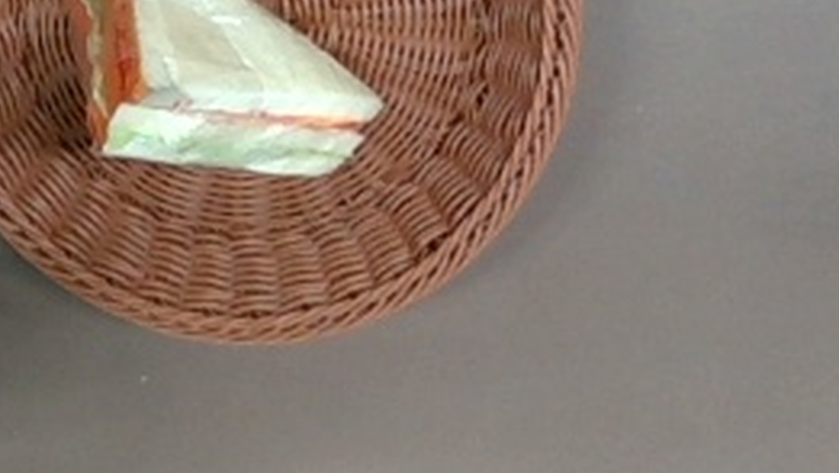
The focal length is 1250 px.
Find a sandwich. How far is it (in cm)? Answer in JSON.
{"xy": [200, 82], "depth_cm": 49.0}
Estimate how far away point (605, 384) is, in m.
0.644
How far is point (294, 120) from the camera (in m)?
0.540
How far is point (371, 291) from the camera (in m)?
0.584
